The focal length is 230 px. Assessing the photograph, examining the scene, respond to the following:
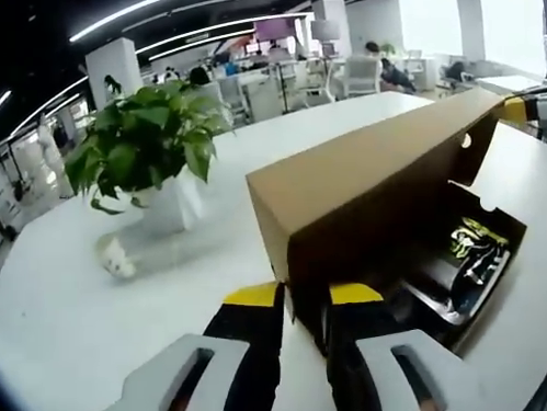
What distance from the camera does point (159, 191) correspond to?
15.74 inches

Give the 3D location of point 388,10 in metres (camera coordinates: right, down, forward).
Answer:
(2.662, -4.622, 3.584)

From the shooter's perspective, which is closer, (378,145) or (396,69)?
(378,145)

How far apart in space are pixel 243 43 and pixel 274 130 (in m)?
6.189

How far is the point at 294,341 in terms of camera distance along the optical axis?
0.257 meters

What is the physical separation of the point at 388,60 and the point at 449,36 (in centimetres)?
229.6

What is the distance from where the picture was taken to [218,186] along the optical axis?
599mm

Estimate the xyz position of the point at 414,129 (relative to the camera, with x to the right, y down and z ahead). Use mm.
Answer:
(86, -45, 118)

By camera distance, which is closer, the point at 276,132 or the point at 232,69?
the point at 276,132

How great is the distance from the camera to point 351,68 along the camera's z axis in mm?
2440

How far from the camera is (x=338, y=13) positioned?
4337 mm

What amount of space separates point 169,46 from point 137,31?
5.072ft

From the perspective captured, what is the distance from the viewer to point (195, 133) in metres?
0.442

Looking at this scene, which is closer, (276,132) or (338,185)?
(338,185)

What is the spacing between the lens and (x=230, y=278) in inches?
14.11

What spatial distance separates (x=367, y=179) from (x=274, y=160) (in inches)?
22.54

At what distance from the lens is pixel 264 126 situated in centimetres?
92.5

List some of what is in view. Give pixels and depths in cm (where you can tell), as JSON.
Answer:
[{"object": "white bench", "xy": [80, 309]}, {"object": "shoe box", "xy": [460, 274], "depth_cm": 18.7}, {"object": "potted plant", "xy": [144, 145], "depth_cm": 34.0}]
